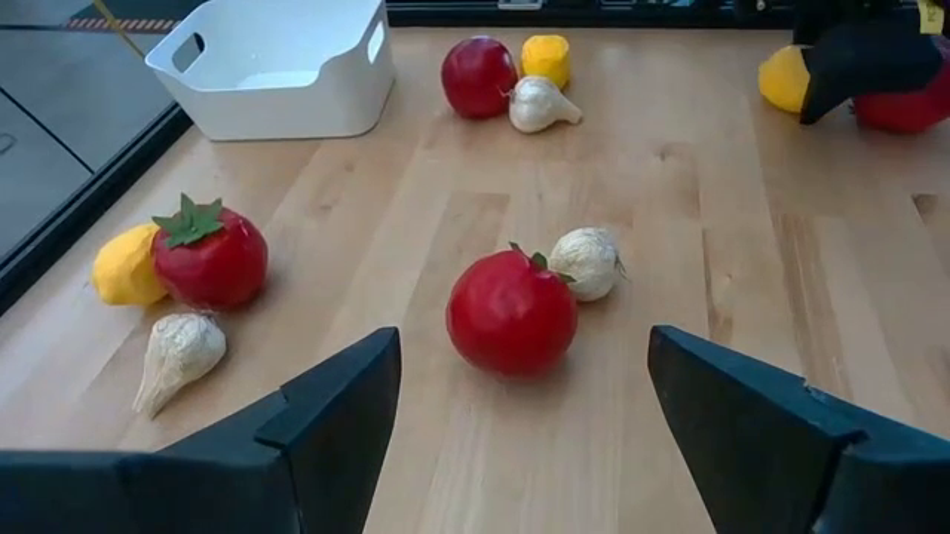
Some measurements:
Someone told to hand over the left one of the garlic bulb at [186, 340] and the red tomato at [480, 73], as seen in this photo, gives the garlic bulb. Was that wrong?
Options: yes | no
no
Assuming the red tomato at [480, 73] and the garlic bulb were identical in real size, which would cover fewer pixels, the garlic bulb or the red tomato at [480, 73]?
Options: the red tomato | the garlic bulb
the red tomato
Suppose a pointer is wrongly resting on the red tomato at [480, 73] instead of the garlic bulb. To fix it, should it slide right or left in the picture?
Options: left | right
left
Leaving out the nearer of the red tomato at [480, 73] and the garlic bulb to the camera, is the red tomato at [480, 73] the one left?
Options: yes | no
yes
If the arm jogs its gripper a bit to the left in the camera image, does that move it toward or away from the yellow lemon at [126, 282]?
Options: toward | away from
toward
With image rows numbered from the top starting at zero, is the row number of the garlic bulb smaller than that of the red tomato at [480, 73]?
Options: no | yes
no
